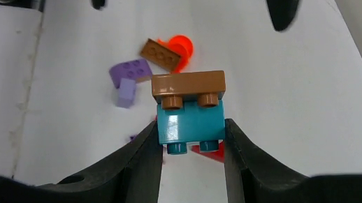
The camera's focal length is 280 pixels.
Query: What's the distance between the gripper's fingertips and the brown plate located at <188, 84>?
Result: Looks like 4 cm.
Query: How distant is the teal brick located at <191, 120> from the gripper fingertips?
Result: 2 cm, roughly.
